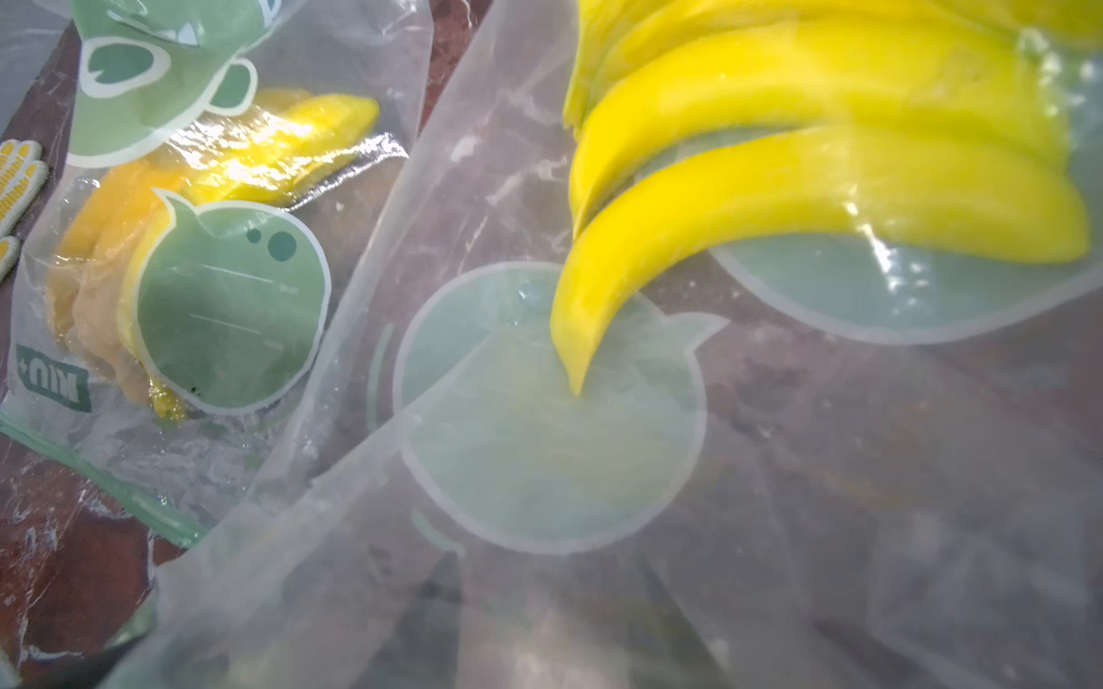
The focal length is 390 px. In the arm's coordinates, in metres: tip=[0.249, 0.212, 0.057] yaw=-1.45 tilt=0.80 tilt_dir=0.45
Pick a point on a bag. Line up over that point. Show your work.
Bag: at (247, 116)
Going straight down, the gripper lands at: (583, 536)
Offset right in the picture ≈ -0.152 m
Offset up in the picture ≈ 0.176 m
Picture right, in the arm's axes = (cos(yaw), sin(yaw)) = (cos(-1.45), sin(-1.45)) = (0.121, -0.993)
Picture up, in the arm's axes = (-sin(yaw), cos(yaw)) = (0.993, 0.121)
Move = offset right * picture right + offset up * picture up = -0.152 * (0.121, -0.993) + 0.176 * (0.993, 0.121) = (0.156, 0.172) m
Goal = tip + move = (0.249, 0.212) + (0.156, 0.172) = (0.405, 0.384) m
Distance to move = sqrt(0.156^2 + 0.172^2) = 0.232 m
Lined up already (within 0.02 m)? 0.232 >= 0.02, so no
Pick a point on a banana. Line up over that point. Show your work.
Banana: at (932, 190)
Going straight down, the gripper lands at: (583, 536)
Offset right in the picture ≈ 0.110 m
Offset up in the picture ≈ 0.093 m
Picture right, in the arm's axes = (cos(yaw), sin(yaw)) = (cos(-1.45), sin(-1.45)) = (0.121, -0.993)
Picture up, in the arm's axes = (-sin(yaw), cos(yaw)) = (0.993, 0.121)
Move = offset right * picture right + offset up * picture up = 0.110 * (0.121, -0.993) + 0.093 * (0.993, 0.121) = (0.106, -0.098) m
Goal = tip + move = (0.249, 0.212) + (0.106, -0.098) = (0.355, 0.114) m
Distance to move = sqrt(0.106^2 + (-0.098)^2) = 0.144 m
Lined up already (within 0.02 m)? 0.144 >= 0.02, so no
